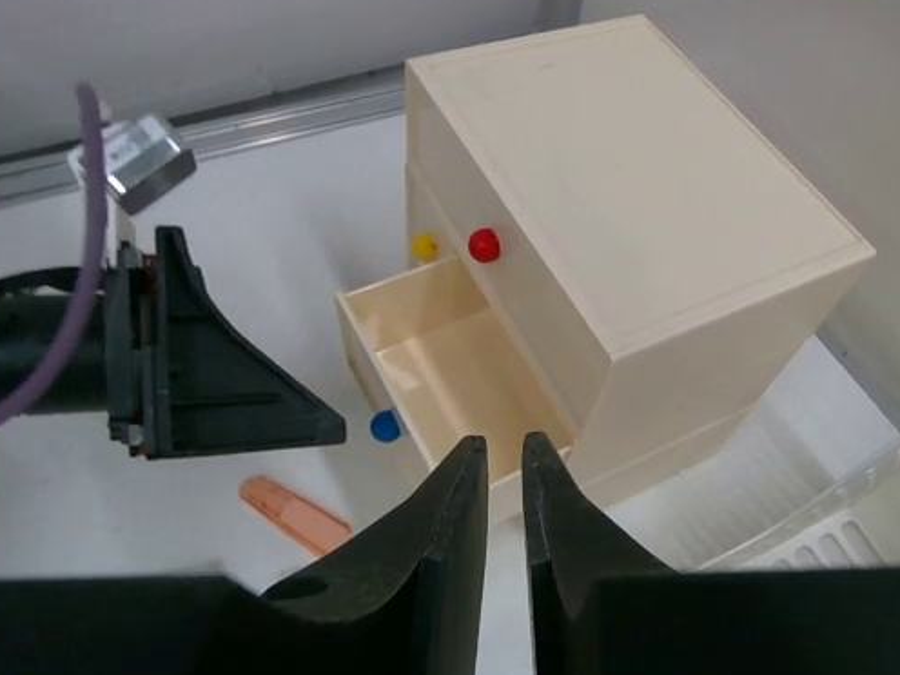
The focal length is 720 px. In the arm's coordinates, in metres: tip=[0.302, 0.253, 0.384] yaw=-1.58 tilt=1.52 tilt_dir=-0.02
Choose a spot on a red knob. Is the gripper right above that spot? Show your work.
Red knob: at (481, 244)
Going straight down, the gripper lands at: (460, 621)
Gap right in the image ≈ 0.002 m
Gap up in the image ≈ 0.209 m
Image right, in the arm's axes = (cos(yaw), sin(yaw)) = (cos(-1.58), sin(-1.58)) = (-0.009, -1.000)
Image up, in the arm's axes = (-sin(yaw), cos(yaw)) = (1.000, -0.009)
Move = gap right × image right + gap up × image up = 0.002 × (-0.009, -1.000) + 0.209 × (1.000, -0.009) = (0.209, -0.004) m
Target = tip + move = (0.302, 0.253) + (0.209, -0.004) = (0.511, 0.249) m
Distance to move = √(0.209² + (-0.004)²) = 0.209 m
Lined up (within 0.02 m)? 0.209 ≥ 0.02, so no
